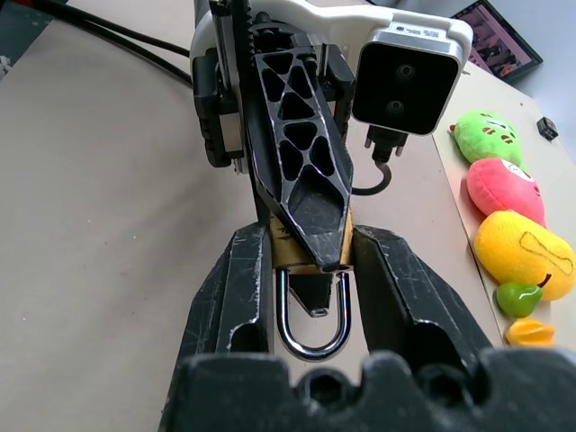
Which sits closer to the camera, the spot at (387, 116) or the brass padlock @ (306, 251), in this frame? That's the brass padlock @ (306, 251).
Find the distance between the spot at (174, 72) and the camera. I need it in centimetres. Estimated at 26.7 cm.
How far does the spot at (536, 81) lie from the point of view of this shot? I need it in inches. The spot at (536, 81) sits about 30.6 in away.
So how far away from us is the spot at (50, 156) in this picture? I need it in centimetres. That's 19.2 cm.
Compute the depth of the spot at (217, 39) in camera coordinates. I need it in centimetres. Approximately 11.1 cm.
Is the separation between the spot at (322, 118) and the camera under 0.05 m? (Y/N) N.
